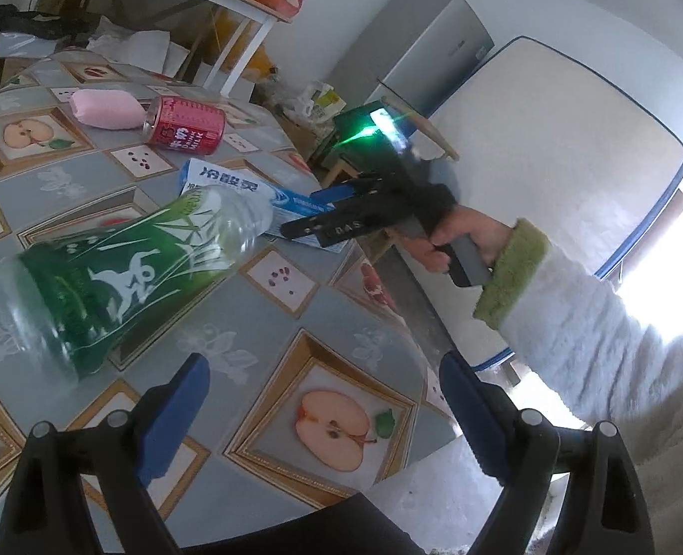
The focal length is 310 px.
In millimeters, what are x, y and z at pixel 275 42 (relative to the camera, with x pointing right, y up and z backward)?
(-454, 1694, -1693)

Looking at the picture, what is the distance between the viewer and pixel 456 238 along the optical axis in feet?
0.881

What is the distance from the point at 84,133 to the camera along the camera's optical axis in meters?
0.226

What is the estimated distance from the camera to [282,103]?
1.537 m

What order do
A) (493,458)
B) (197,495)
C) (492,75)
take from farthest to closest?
(492,75) → (197,495) → (493,458)

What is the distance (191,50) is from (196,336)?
164.6 cm

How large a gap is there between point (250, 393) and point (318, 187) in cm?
38.9

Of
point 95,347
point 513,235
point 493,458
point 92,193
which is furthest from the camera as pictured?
point 513,235

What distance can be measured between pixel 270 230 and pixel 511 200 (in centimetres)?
155.1

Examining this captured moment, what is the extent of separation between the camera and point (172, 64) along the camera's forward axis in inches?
40.77

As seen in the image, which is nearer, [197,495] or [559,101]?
[197,495]

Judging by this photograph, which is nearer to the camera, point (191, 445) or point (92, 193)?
point (191, 445)

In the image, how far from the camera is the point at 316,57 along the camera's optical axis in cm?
190.9

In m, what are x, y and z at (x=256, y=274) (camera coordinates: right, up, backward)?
(-0.077, 0.003, -0.271)

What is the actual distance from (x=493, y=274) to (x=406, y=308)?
125.2cm

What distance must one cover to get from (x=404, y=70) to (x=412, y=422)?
2059 mm

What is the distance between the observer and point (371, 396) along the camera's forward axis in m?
0.253

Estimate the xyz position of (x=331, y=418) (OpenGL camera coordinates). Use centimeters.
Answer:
(-0.7, -10.5, -21.3)

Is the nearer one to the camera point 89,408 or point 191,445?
point 89,408

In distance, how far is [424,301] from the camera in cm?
169.4

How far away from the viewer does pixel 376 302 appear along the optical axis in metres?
0.355

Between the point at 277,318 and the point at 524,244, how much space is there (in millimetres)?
240

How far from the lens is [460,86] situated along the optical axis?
1.734 m
